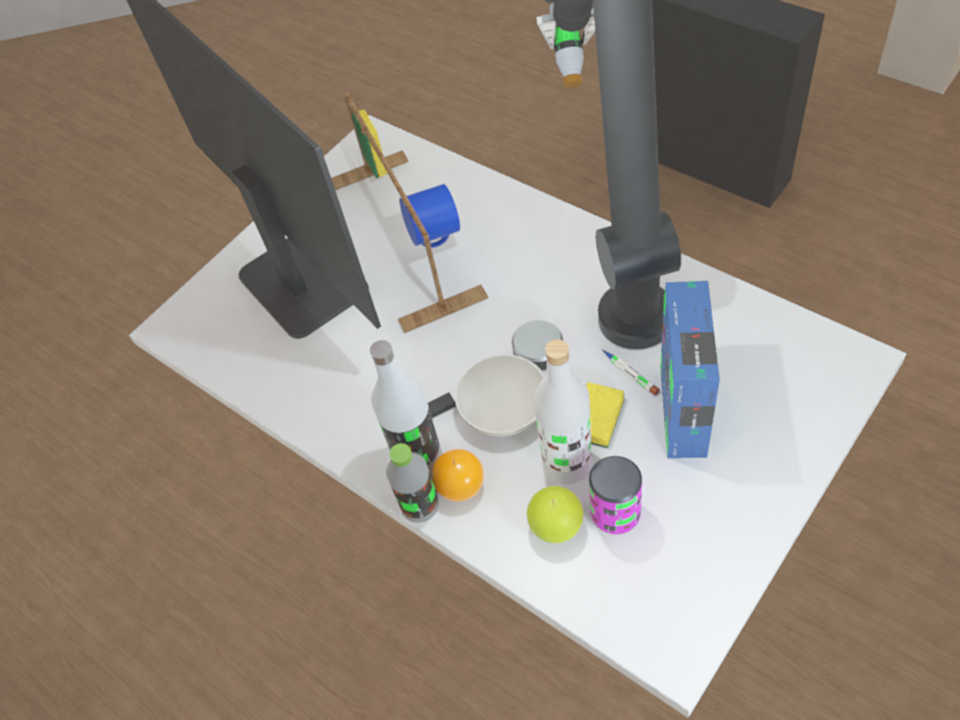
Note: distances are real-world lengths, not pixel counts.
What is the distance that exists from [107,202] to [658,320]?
2.430m

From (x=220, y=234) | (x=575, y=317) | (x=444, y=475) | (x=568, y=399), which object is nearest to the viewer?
(x=568, y=399)

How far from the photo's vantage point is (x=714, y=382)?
1.264 meters

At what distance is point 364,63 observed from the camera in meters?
3.591

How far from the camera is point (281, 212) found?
1514 millimetres

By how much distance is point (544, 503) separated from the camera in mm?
1339

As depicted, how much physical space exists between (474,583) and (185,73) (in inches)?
55.18

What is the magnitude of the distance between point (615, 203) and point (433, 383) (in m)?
0.432

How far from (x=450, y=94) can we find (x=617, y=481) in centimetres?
242.2

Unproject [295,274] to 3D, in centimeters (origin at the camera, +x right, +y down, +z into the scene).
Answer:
(-32.4, -15.0, 166.4)

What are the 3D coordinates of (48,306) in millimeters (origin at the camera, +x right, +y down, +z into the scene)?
(-1395, -173, 3063)

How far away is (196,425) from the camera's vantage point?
2725 millimetres

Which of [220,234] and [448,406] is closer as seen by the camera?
[448,406]

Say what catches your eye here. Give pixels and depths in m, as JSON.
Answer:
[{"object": "sponge", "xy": [367, 147], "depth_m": 1.736}]

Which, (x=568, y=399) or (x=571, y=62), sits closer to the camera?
(x=568, y=399)

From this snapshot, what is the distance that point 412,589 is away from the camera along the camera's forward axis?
236.2cm

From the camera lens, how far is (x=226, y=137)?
1.514 metres

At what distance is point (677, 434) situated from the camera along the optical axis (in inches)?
54.32
